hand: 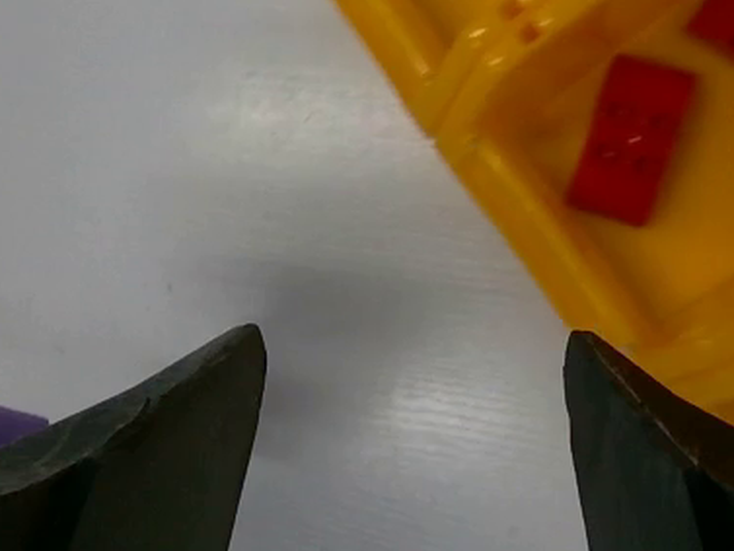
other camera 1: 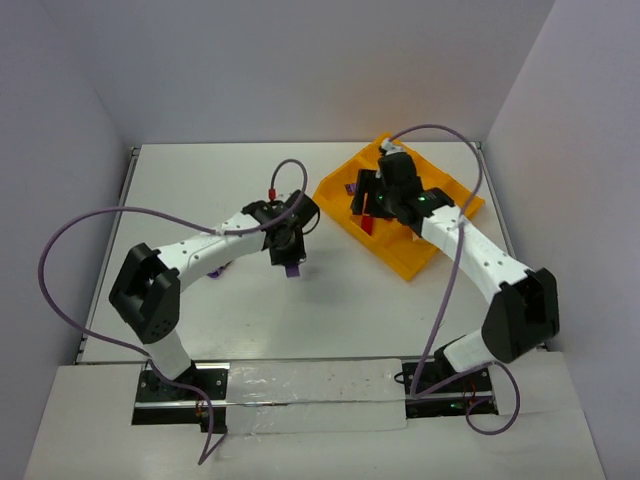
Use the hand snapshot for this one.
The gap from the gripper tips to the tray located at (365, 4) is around 18 cm.
